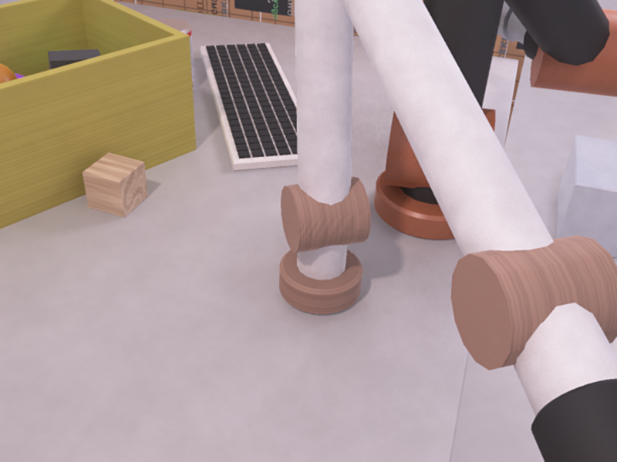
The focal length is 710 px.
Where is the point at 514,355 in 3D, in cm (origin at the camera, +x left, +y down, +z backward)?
(-11.4, 6.9, -38.8)

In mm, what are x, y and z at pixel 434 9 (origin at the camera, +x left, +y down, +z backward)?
(-131, -230, -732)

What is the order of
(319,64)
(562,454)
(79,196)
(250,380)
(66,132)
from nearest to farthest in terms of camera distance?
(562,454)
(319,64)
(250,380)
(66,132)
(79,196)

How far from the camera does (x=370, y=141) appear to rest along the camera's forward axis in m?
1.061

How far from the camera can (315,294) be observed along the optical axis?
28.54 inches

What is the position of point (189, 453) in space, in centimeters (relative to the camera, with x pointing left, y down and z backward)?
(10.1, 18.9, -59.8)

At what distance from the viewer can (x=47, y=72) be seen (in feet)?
2.650

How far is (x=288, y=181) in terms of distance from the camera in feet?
3.147

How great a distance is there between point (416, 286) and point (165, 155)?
409mm

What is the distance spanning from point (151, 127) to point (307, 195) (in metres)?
0.346

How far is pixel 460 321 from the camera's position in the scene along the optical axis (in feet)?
1.429

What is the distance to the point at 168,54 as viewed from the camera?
91.0cm

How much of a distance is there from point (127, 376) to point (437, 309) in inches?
12.92

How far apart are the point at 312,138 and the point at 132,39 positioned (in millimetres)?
463

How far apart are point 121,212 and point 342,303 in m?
0.312

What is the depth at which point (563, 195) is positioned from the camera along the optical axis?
203.8 cm

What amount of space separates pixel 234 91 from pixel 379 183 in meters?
0.366

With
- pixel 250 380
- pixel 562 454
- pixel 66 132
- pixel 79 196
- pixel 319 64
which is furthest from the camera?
pixel 79 196

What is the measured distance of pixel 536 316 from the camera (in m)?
0.382

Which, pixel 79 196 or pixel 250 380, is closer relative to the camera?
pixel 250 380

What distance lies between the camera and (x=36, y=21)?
1.022 m

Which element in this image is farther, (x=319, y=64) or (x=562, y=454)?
(x=319, y=64)
